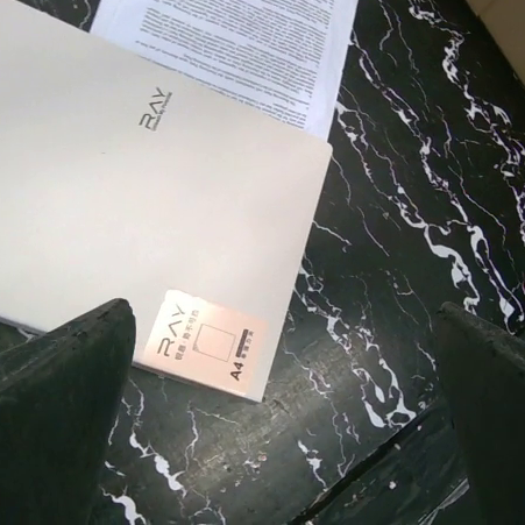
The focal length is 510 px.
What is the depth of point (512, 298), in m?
0.499
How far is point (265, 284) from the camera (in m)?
0.407
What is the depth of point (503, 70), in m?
0.566
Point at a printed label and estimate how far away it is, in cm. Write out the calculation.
Position in the image: (205, 339)
Edge pixels: (154, 325), (257, 360)
Size in pixels = √((257 - 154)² + (360 - 325)²) = 109 px
Physical size ≈ 8.0 cm
Depth = focal length × physical size / size in pixels = 510 × 8.0 / 109 = 37.4 cm
